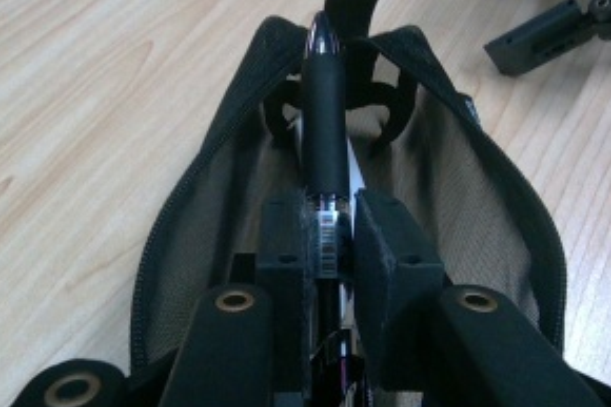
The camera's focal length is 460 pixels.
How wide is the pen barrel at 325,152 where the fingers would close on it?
Something like 0.4 in.
